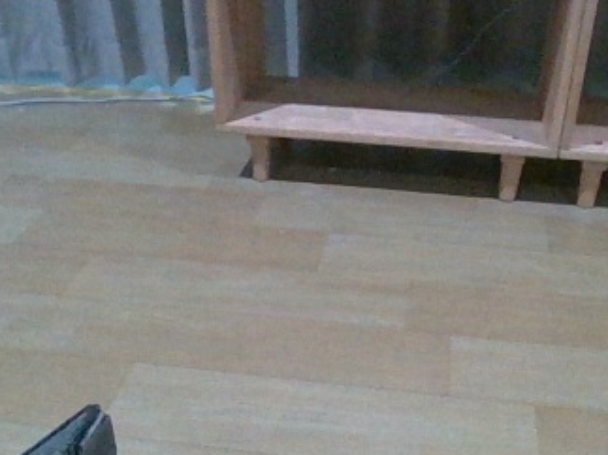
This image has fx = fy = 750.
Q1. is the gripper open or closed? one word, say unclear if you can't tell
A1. Unclear

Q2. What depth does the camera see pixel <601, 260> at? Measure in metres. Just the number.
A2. 1.118

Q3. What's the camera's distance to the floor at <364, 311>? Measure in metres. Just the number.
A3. 1.020

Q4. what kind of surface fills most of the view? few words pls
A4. Light wood-look plank floor

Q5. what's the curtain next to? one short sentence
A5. The curtain hangs next to a wooden shelf unit with short legs.

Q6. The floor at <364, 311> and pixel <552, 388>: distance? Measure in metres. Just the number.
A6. 0.271

